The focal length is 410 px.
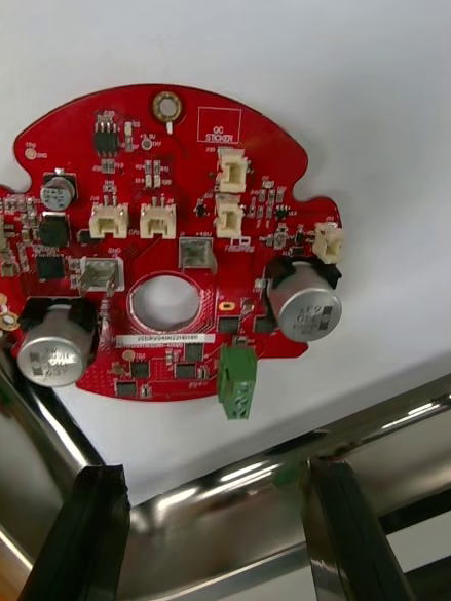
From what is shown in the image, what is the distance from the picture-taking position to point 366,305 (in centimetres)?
12.9

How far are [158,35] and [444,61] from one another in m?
0.074

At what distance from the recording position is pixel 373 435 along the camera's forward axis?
0.458 ft

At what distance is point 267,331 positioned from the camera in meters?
0.119

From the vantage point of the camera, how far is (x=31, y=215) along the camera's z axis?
0.092 m

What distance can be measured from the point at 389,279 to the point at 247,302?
0.048 metres

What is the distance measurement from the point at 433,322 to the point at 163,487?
11.0 cm

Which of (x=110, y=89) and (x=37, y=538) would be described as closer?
(x=110, y=89)

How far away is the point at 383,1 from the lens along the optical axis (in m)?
0.096

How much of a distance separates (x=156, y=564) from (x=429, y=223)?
5.45 inches

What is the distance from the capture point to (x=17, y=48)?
8.9 cm

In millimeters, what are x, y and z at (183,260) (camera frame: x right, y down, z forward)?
(-11, -10, 103)

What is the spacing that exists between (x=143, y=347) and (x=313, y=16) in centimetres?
9.7

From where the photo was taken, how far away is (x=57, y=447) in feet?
0.421

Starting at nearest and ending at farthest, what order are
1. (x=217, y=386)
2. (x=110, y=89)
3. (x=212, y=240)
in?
(x=110, y=89) < (x=212, y=240) < (x=217, y=386)

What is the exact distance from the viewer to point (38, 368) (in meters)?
0.096

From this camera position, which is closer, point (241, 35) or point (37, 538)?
point (241, 35)

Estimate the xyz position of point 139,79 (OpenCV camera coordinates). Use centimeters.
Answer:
(-2.1, -5.3, 9.5)

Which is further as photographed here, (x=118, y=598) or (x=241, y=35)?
(x=118, y=598)

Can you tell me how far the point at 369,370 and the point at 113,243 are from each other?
0.094 metres

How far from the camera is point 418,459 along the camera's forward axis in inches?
5.22

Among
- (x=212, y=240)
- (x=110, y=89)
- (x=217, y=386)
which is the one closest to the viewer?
(x=110, y=89)

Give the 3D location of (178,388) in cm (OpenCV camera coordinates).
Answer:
(-1.5, 2.8, 12.7)
